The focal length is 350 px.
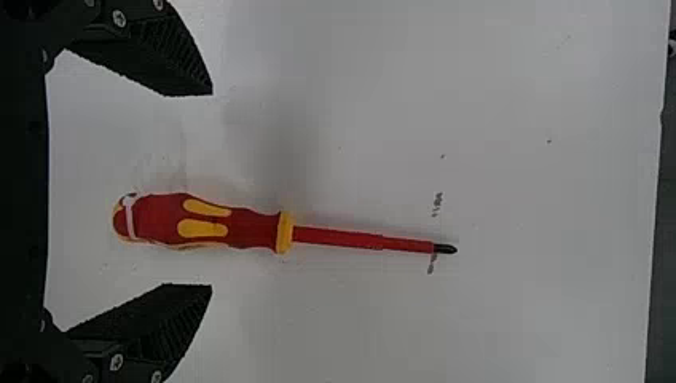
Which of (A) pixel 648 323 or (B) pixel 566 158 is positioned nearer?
(B) pixel 566 158

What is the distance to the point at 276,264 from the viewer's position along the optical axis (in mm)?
220

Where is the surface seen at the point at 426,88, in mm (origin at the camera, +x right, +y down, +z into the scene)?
(53, -61, 208)

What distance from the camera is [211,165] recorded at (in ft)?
0.701

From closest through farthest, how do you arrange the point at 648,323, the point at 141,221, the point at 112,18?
the point at 112,18
the point at 141,221
the point at 648,323

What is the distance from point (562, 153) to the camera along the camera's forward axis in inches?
8.33

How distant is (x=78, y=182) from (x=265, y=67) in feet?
0.451

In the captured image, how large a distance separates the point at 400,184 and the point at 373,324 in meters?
0.093

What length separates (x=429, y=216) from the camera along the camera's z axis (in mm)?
216

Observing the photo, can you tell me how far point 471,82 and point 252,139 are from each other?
0.449 feet

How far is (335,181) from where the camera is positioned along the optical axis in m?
0.214

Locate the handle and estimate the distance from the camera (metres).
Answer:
(255, 229), 0.196 metres

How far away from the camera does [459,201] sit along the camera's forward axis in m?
0.215

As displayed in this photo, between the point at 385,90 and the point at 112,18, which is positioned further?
the point at 385,90

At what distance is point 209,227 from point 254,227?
24 mm

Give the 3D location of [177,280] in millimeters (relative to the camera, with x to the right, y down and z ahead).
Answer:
(-103, 58, 221)

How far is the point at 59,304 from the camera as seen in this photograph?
0.730 feet

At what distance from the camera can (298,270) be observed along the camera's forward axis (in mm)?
220
